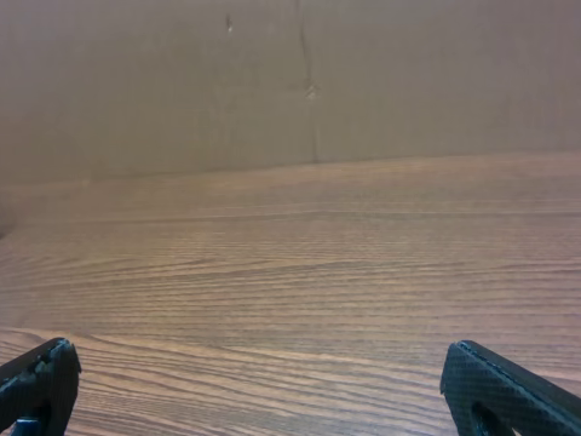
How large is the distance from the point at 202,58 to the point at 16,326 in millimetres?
425

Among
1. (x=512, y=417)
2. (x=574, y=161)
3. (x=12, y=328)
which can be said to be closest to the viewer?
(x=512, y=417)

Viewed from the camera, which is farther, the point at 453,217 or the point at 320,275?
the point at 453,217

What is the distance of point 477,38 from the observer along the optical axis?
50.6 cm

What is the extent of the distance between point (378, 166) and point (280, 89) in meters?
0.18

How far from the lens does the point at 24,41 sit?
600 mm

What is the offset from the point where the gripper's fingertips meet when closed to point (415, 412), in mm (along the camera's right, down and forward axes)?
(90, 94, 170)

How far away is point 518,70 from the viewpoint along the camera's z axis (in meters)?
0.52

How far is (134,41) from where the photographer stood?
57.4 centimetres

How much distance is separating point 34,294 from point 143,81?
357 millimetres

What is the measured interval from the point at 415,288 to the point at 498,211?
0.16m

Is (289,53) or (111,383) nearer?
(111,383)

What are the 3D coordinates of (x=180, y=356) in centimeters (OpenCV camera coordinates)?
(-9.4, 11.8, 32.8)

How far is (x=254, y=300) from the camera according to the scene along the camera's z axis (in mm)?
377

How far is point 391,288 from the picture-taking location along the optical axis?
1.210 feet

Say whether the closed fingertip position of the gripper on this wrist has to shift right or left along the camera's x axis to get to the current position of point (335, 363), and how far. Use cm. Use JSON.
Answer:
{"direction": "right", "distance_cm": 4.2}

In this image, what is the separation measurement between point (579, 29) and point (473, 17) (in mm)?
118

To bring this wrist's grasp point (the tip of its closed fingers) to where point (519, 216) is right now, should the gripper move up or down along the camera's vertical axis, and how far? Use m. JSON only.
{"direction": "up", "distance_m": 0.036}

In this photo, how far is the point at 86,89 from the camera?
627mm

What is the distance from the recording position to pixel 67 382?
0.284 feet

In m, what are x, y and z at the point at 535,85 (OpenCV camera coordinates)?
(0.312, -0.170, 0.523)

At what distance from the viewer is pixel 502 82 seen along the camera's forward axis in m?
0.53

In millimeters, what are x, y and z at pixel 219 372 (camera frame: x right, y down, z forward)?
(-57, 123, 310)

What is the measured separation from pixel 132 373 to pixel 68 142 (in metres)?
0.54

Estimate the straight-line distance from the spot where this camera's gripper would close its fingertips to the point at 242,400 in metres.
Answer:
0.22

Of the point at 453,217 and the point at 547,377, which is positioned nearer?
the point at 547,377

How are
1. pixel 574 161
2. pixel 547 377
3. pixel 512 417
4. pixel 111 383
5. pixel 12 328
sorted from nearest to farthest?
pixel 512 417
pixel 547 377
pixel 111 383
pixel 12 328
pixel 574 161
